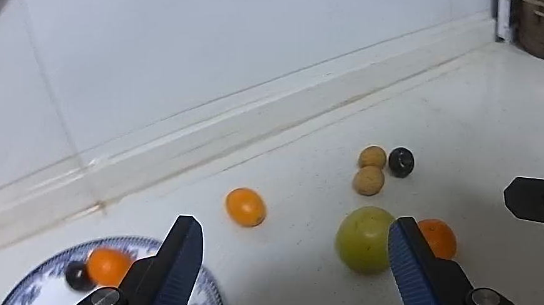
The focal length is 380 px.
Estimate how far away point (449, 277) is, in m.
0.082
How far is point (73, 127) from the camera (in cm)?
35.1
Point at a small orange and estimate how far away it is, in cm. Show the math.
Location: (245, 204)
Edges: (233, 189), (258, 224)
Size in the image = √((258 − 233)² + (224 − 189)²) = 43 px
True size ≈ 3.7 cm
Depth = focal length × true size ÷ size in the image = 380 × 3.7 ÷ 43 = 32.7 cm
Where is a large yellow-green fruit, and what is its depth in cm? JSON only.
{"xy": [360, 241], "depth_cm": 25.8}
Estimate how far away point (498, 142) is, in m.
0.386
